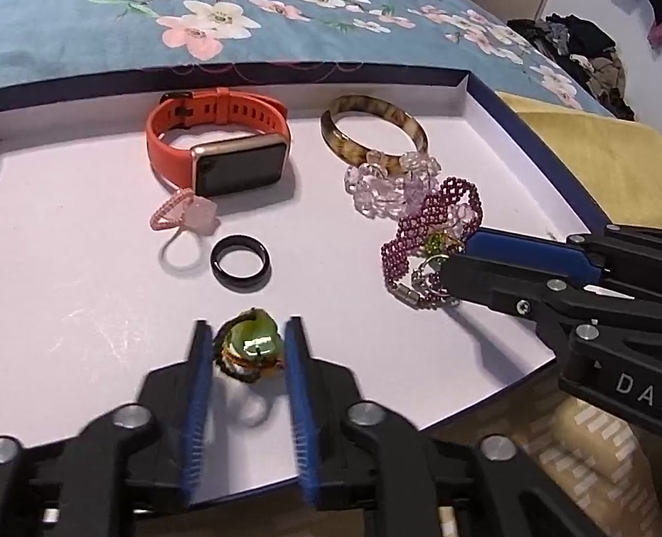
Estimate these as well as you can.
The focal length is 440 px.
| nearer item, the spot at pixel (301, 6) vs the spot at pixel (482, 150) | the spot at pixel (482, 150) |
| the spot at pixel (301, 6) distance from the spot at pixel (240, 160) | 56cm |
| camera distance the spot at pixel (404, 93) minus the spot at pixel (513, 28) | -122cm |
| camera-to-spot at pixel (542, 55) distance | 77cm |
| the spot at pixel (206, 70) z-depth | 20cm |
